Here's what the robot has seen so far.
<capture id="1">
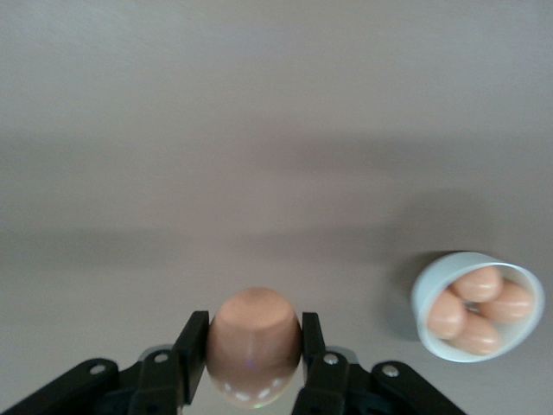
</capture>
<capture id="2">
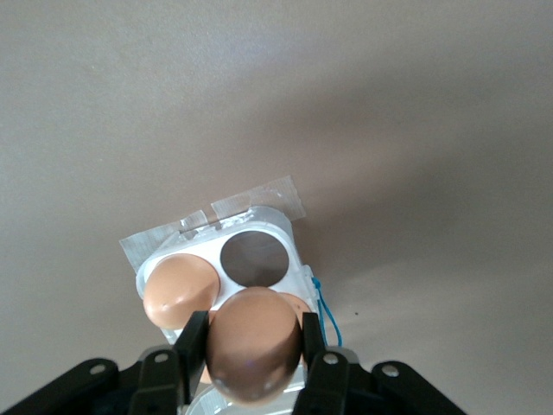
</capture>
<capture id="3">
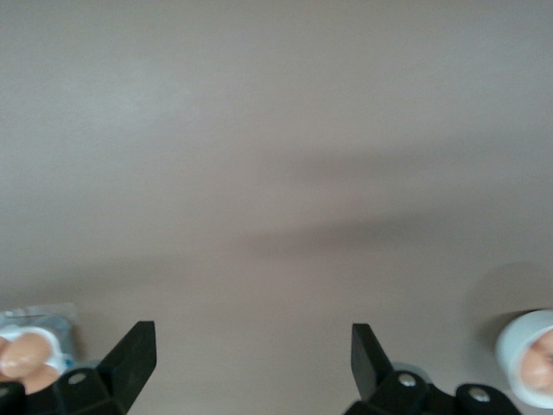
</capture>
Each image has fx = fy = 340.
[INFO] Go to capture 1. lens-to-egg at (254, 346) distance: 13 centimetres.
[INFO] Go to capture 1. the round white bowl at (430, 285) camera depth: 32 centimetres.
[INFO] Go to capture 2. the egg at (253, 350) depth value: 13 centimetres.
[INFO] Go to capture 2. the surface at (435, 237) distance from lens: 23 centimetres.
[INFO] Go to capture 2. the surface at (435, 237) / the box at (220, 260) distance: 14 centimetres.
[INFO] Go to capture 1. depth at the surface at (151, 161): 30 centimetres.
